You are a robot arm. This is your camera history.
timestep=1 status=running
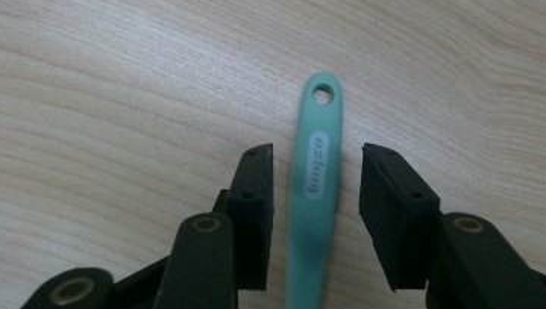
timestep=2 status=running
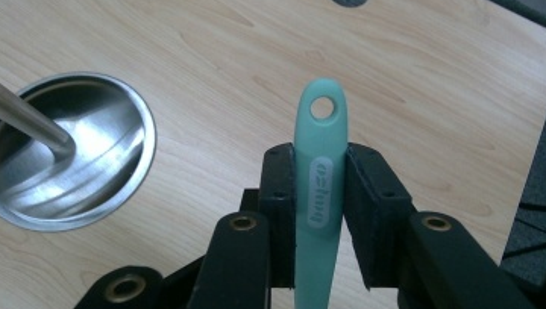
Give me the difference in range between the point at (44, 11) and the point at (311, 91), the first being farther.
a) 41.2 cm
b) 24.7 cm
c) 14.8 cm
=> b)
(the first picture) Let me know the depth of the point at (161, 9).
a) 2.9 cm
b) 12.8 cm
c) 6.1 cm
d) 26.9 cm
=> b)
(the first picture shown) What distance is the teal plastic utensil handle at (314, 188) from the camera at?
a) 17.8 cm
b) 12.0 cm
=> b)
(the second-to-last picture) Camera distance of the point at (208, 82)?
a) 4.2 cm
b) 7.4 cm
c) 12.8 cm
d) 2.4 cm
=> c)
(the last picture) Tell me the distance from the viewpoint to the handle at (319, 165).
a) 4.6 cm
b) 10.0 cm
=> b)
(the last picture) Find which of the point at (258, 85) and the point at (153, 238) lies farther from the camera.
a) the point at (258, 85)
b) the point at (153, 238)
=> a)
